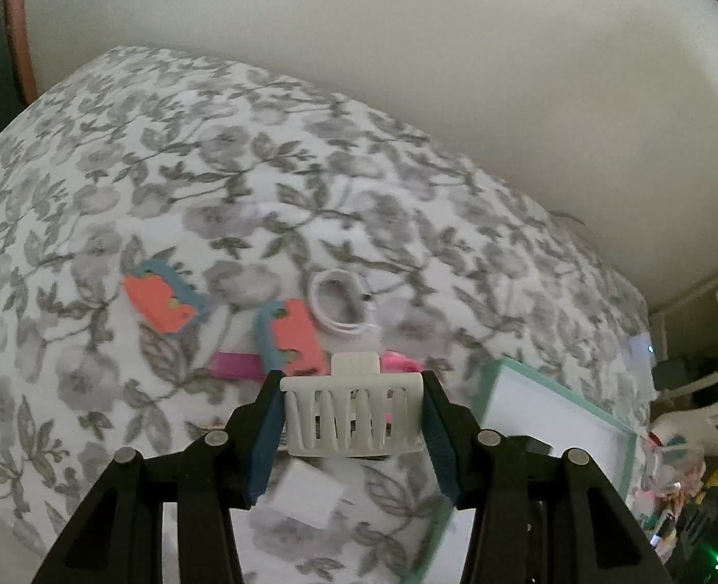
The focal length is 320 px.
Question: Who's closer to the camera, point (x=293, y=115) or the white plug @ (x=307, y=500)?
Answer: white plug @ (x=307, y=500)

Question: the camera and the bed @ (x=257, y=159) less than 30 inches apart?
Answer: Yes

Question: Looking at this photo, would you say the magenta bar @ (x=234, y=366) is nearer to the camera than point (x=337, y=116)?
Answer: Yes

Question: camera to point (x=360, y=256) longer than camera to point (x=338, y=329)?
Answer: Yes

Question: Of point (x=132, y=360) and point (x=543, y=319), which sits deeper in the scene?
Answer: point (x=543, y=319)

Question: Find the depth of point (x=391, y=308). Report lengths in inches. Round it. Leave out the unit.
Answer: 11

